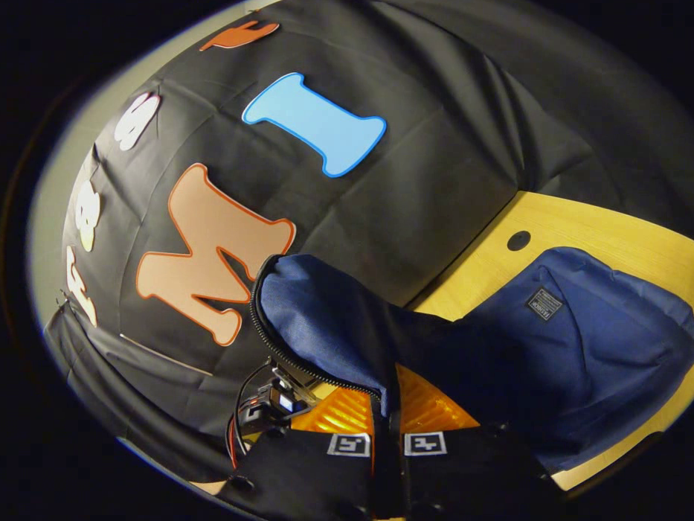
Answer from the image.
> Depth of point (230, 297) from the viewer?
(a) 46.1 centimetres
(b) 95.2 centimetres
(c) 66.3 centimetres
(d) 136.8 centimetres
(a) 46.1 centimetres
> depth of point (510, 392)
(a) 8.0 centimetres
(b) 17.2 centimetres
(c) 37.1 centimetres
(b) 17.2 centimetres
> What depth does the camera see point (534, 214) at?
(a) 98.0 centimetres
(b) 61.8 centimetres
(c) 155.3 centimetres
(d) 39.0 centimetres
(d) 39.0 centimetres
